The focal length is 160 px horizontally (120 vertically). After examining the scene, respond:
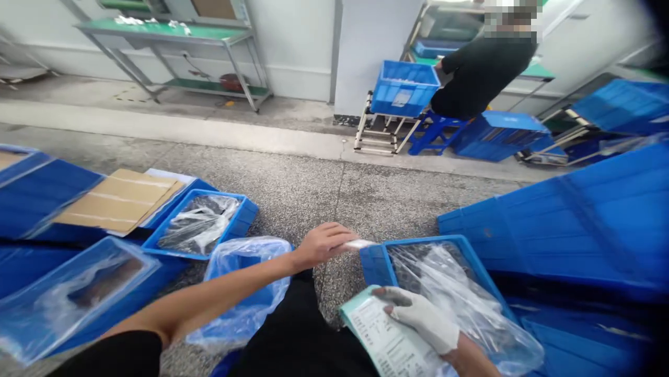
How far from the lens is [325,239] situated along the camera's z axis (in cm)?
29.9

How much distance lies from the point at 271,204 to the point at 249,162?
2.316 feet

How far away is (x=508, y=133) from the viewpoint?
5.419 ft

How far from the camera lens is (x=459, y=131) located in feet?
5.809

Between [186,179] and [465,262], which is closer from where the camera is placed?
[465,262]

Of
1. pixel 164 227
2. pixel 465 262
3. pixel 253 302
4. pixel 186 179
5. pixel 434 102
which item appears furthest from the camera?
pixel 434 102

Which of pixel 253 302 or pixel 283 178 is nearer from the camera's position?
pixel 253 302

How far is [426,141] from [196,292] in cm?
234.1

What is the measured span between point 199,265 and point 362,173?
67.87 inches

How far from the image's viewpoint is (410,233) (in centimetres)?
141.6

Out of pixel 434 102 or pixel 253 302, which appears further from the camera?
pixel 434 102

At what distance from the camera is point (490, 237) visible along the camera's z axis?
1012 mm

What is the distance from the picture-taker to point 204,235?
41.42 inches

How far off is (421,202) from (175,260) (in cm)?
204.0

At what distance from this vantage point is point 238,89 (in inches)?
86.23

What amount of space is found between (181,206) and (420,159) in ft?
7.849

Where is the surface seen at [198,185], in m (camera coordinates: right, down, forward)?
(-1.103, -0.033, 1.341)

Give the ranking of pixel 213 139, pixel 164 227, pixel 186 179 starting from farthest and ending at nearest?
1. pixel 213 139
2. pixel 186 179
3. pixel 164 227

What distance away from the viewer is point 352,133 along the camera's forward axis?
7.123 feet

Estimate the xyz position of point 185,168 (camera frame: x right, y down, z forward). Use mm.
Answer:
(-1569, -280, 1738)

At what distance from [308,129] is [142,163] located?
76.67 inches

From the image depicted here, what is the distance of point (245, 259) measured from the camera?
1.282 meters

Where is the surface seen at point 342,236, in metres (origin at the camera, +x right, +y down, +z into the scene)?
(0.020, 0.122, 0.310)
